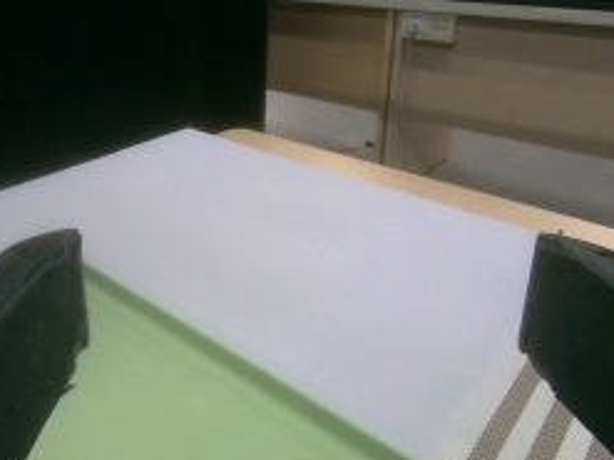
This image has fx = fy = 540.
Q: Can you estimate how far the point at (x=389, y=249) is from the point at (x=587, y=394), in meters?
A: 0.387 meters.
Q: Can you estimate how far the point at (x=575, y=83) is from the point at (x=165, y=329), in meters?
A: 1.324 meters.
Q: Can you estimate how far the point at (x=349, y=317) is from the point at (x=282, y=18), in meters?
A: 1.793 meters.
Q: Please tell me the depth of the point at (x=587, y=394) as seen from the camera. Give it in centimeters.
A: 8.1 centimeters.
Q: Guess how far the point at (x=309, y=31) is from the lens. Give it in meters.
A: 1.902 meters.
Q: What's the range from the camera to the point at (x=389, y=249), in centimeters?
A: 46.7 centimeters.
